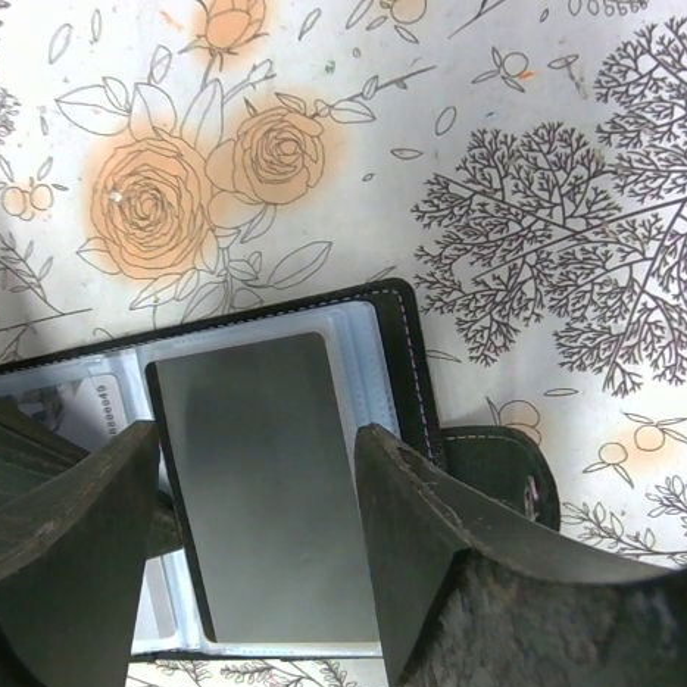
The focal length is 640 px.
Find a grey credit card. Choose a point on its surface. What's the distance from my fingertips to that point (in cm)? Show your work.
Where the fingertips would meet: at (255, 438), depth ≈ 14.9 cm
Grey credit card: at (246, 408), depth ≈ 17.6 cm
Ahead = object depth − fingertip depth = 17.6 − 14.9 = 2.7 cm
Right of the fingertips ≈ -0.3 cm
Down from the fingertips ≈ -0.5 cm
Total distance = √(ahead² + right² + down²) = √(2.7² + (-0.3)² + (-0.5)²) = 2.8 cm
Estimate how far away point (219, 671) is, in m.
0.20
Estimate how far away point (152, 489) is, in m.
0.14
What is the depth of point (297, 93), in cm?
17.0
